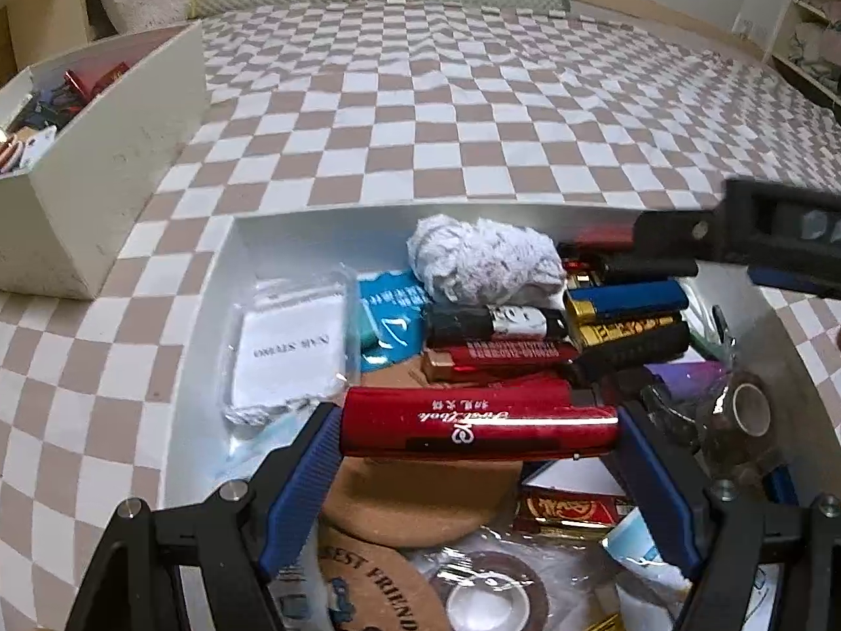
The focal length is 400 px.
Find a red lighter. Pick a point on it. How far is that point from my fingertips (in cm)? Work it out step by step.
Where the fingertips would meet: pixel (474, 407), depth ≈ 13.1 cm
Red lighter: pixel (480, 420), depth ≈ 10.8 cm
Ahead = object depth − fingertip depth = 10.8 − 13.1 = -2.3 cm
Right of the fingertips ≈ 0.2 cm
Down from the fingertips ≈ -0.2 cm
Straight-line distance = √(ahead² + right² + down²) = √((-2.3)² + 0.2² + (-0.2)²) = 2.3 cm
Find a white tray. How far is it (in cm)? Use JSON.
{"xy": [197, 375], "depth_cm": 14.3}
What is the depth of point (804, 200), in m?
0.080
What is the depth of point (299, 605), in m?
0.092
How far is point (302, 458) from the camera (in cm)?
8.4
